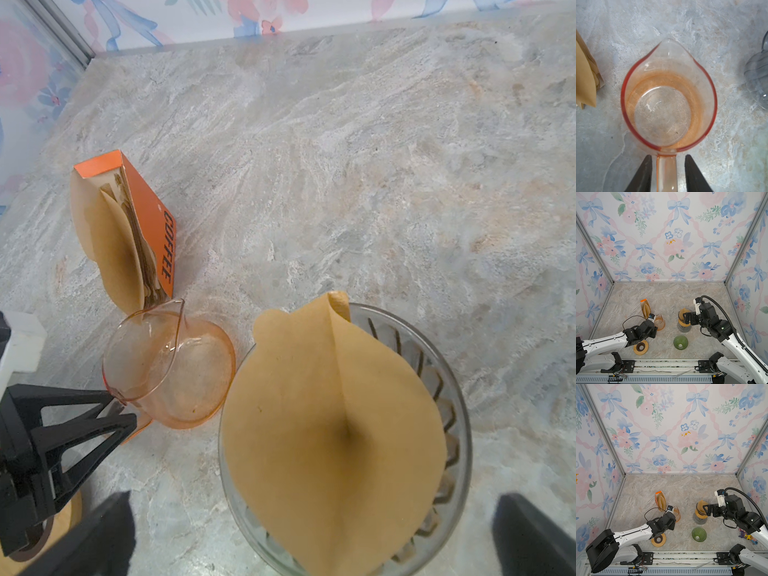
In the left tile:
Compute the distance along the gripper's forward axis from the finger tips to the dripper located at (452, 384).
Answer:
59 millimetres
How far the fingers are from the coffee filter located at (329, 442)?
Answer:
121 millimetres
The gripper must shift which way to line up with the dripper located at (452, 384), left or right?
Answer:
right
